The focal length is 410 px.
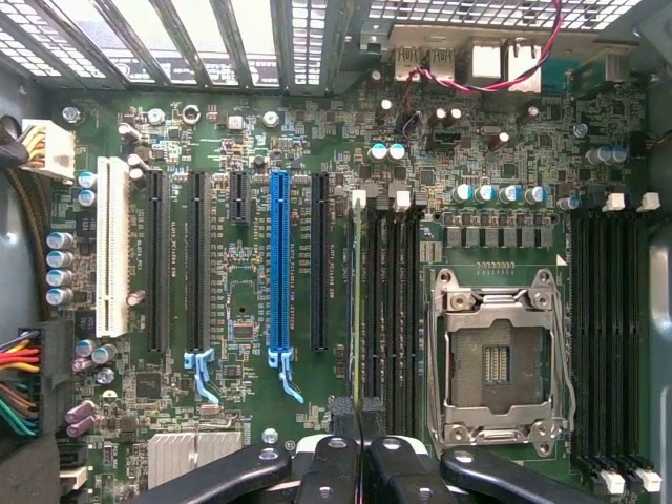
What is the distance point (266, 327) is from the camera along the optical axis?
21.6cm

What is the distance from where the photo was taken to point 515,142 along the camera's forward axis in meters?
0.23

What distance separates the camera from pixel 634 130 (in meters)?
0.23

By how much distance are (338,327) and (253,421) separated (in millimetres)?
66

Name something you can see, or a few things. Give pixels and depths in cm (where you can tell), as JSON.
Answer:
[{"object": "ram", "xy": [357, 315]}, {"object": "motherboard", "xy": [242, 315], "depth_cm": 21.5}]

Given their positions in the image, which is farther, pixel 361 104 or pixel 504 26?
pixel 361 104

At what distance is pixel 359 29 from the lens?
19.2 centimetres

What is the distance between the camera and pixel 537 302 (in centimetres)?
22.2

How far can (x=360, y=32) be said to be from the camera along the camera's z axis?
19.2cm

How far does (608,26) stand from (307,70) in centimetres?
14.1

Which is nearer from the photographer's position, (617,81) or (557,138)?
(617,81)

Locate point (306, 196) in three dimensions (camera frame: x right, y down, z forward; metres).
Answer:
(-0.015, -0.032, 0.219)

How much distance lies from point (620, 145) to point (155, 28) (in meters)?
0.24

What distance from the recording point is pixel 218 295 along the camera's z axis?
214 millimetres

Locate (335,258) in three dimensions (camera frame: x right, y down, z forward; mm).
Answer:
(0, 1, 219)

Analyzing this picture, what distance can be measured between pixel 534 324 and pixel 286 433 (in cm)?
14.4

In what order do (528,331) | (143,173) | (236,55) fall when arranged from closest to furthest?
1. (236,55)
2. (143,173)
3. (528,331)

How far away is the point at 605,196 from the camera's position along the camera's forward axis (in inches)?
8.48
